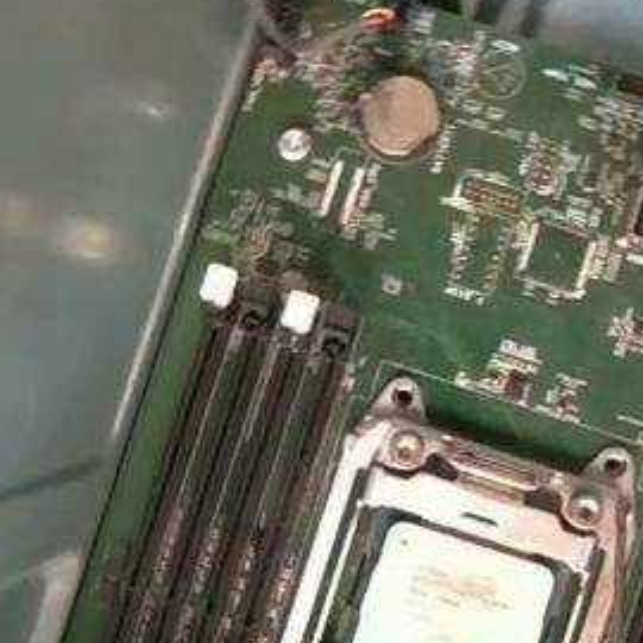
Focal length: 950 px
<question>To be centred horizontally in the shot, must the cpu cover @ (491, 470) move to the right or to the left?
1: right
2: left</question>
<answer>2</answer>
<question>Suppose the fingers open to 40 millimetres. Is the round silver coin battery narrow enough to slip between them?
1: Yes
2: No</question>
<answer>1</answer>
<question>In image coordinates, must the round silver coin battery move up or down to reach the cpu cover @ (491, 470)?
1: down
2: up</question>
<answer>1</answer>
